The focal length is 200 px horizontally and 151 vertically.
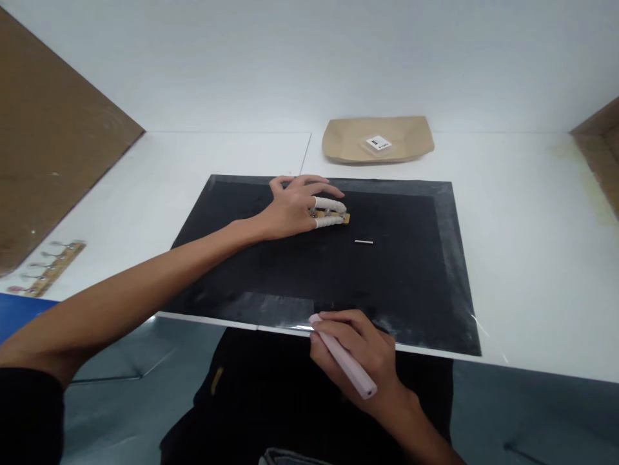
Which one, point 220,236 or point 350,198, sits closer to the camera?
point 220,236

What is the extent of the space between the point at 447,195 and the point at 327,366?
1.156ft

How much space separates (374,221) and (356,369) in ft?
0.784

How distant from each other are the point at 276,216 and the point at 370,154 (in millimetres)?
260

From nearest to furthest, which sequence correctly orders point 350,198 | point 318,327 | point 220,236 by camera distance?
point 318,327, point 220,236, point 350,198

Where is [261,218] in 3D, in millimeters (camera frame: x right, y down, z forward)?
(-61, -24, 261)

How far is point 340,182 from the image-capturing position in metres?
0.364

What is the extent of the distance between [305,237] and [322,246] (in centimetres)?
3.3

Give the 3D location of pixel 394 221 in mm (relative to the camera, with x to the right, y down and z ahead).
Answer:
(134, -24, 317)

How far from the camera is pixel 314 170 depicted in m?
0.400

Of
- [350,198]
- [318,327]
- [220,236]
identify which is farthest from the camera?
[350,198]

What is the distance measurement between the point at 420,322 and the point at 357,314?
9.4 cm

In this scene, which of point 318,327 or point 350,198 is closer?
point 318,327

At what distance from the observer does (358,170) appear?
15.20 inches

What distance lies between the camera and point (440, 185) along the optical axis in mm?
338

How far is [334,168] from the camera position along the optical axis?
15.79 inches

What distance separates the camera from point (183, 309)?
29.4 cm

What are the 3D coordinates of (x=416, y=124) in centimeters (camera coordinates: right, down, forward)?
(19.1, -25.5, 35.8)

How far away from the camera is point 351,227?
1.054 ft

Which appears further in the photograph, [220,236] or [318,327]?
[220,236]

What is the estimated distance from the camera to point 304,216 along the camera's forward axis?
0.849 ft

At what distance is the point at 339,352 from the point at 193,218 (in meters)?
0.342

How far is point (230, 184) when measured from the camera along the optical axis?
39.0cm
